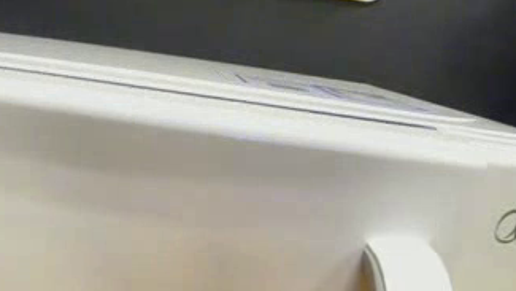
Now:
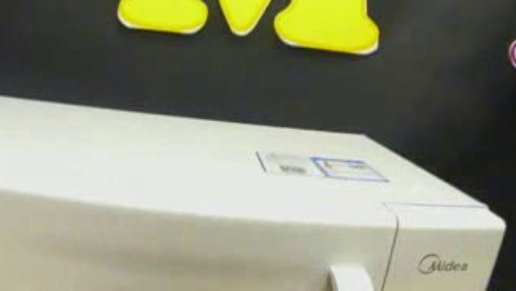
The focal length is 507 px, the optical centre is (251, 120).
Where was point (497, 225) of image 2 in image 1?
out of view
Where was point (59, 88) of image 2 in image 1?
[4, 28]
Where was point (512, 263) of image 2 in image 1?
out of view
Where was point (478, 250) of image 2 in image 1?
out of view
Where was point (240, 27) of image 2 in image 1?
out of view
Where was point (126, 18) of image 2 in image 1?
out of view
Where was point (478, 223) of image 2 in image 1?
out of view
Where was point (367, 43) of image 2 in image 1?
out of view
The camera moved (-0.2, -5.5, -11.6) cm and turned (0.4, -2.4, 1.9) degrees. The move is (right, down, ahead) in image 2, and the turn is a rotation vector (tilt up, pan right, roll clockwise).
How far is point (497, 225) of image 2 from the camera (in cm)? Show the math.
Match in image 1: out of view, so can't triangulate
Depth ≈ 27.9 cm
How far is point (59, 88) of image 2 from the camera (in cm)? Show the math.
Match in image 1: (4, 28)
Lens distortion: too large to triangulate
Depth ≈ 63.5 cm
